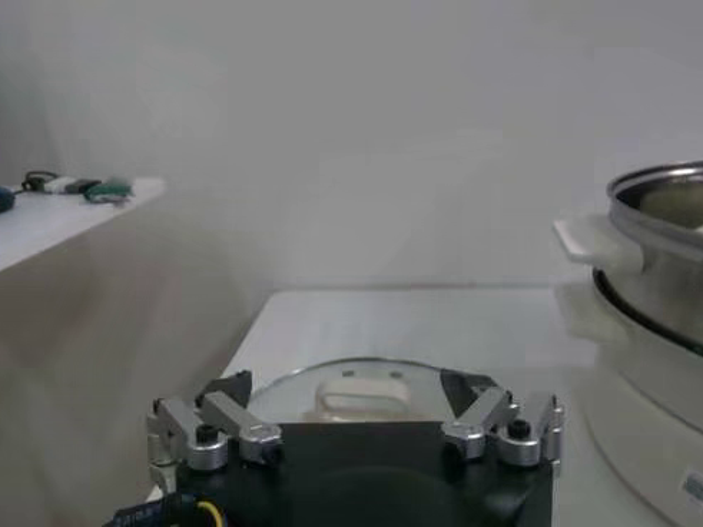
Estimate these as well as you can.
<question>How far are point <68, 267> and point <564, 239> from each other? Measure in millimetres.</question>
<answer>804</answer>
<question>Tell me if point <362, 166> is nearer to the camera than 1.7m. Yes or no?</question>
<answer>Yes</answer>
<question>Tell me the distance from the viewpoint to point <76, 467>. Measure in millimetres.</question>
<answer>971</answer>
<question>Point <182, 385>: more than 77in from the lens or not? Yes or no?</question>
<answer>No</answer>
